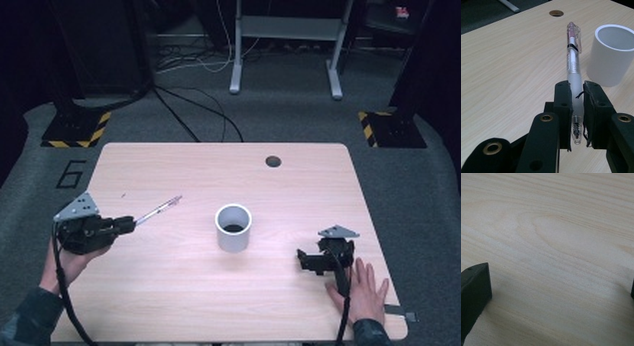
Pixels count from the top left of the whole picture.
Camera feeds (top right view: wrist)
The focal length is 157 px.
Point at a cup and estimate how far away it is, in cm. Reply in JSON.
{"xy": [614, 54], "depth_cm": 27.0}
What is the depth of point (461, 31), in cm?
144.1
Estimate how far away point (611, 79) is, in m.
0.32
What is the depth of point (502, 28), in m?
0.45
